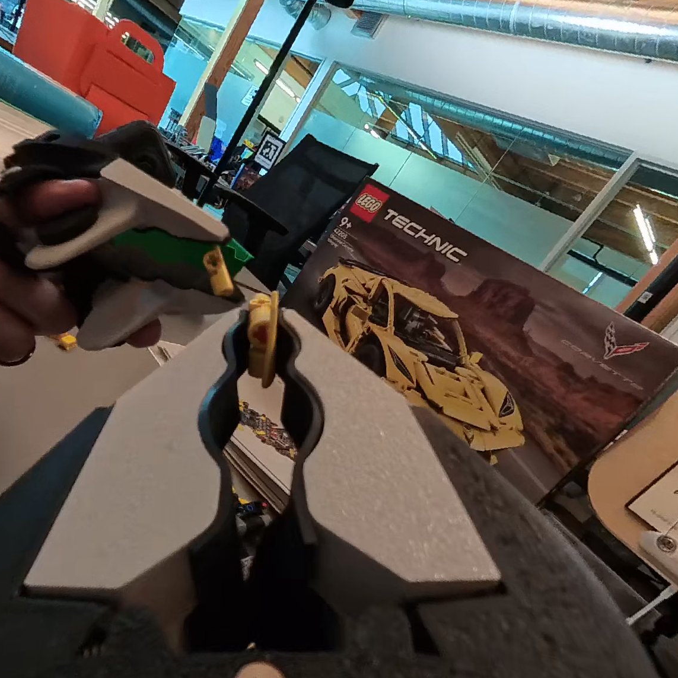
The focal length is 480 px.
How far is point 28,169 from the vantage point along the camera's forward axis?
0.180 m

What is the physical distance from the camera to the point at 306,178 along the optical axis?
1656 millimetres

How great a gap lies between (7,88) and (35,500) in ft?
3.543

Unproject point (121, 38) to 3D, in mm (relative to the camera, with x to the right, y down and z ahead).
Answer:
(-565, -762, 1187)

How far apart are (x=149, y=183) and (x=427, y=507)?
0.537ft

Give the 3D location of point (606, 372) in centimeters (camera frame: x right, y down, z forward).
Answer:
(22.2, 3.2, 45.0)

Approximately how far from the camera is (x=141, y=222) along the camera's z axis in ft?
0.601

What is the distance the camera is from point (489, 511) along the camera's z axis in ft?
0.253

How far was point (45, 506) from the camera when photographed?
0.220 feet

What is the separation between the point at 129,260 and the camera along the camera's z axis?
20.8cm

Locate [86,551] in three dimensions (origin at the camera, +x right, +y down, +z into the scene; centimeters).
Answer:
(-3.6, 3.0, 6.2)

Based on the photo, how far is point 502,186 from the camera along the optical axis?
4.657 m

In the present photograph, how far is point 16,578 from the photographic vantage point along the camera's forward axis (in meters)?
0.057

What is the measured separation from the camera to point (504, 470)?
0.469 m
